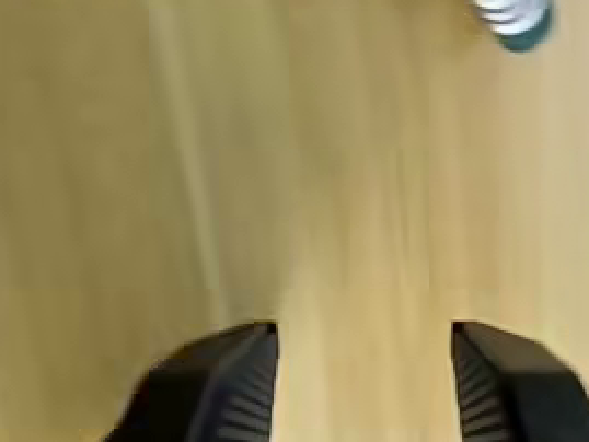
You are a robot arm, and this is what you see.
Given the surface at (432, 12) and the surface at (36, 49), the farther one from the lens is the surface at (432, 12).
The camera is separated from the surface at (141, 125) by 0.094m.
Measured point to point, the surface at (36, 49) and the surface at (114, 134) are 0.014m apart.
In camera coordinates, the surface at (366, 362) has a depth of 0.132m.
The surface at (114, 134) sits 0.091m from the camera.
